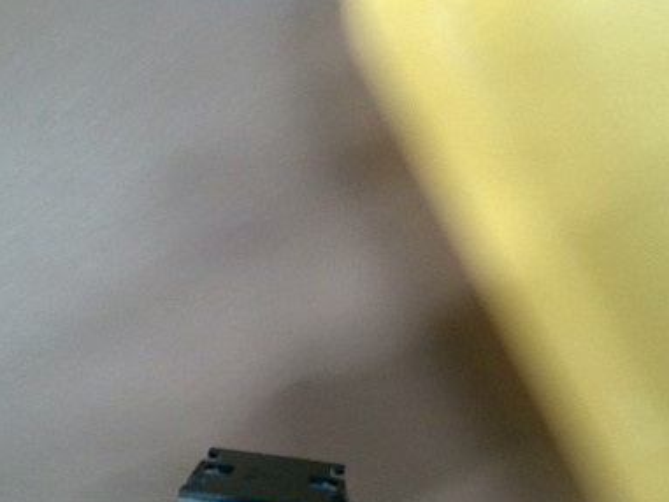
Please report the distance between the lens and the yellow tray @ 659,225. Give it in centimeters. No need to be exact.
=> Somewhere near 20 centimeters.
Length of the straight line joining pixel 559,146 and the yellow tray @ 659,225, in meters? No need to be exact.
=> Just about 0.04 meters.
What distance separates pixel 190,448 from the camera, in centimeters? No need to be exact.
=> Pixel 190,448 sits about 20 centimeters away.
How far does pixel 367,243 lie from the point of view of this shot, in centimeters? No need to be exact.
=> Maybe 19 centimeters.
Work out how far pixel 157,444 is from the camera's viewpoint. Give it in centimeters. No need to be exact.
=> I'd say 20 centimeters.
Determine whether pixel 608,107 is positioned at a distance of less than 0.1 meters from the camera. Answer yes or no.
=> no
